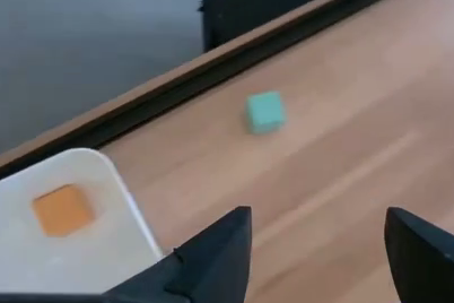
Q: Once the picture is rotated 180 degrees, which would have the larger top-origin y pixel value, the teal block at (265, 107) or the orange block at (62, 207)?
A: the teal block
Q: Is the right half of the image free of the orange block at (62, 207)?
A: yes
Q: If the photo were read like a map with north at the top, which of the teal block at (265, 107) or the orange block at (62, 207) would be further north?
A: the teal block
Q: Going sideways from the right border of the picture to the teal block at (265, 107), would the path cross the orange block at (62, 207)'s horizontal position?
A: no
